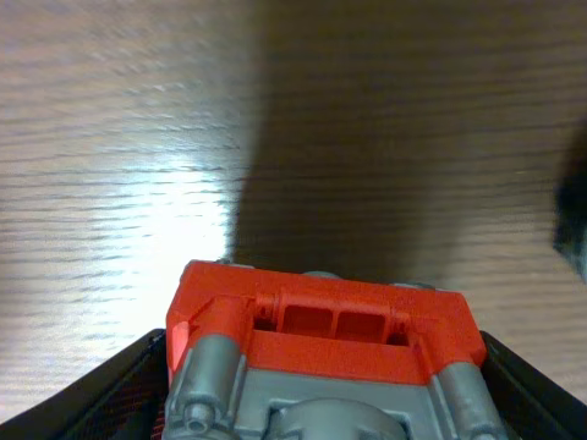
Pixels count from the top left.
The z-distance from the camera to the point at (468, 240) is 12.9 centimetres.
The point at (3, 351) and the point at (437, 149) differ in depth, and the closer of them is the point at (437, 149).
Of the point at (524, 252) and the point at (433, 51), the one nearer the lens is the point at (433, 51).
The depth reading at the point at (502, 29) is 10.4 centimetres.
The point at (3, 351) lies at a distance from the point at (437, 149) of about 17.5 centimetres.
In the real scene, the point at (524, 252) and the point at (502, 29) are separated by 7.1 centimetres, point to point.
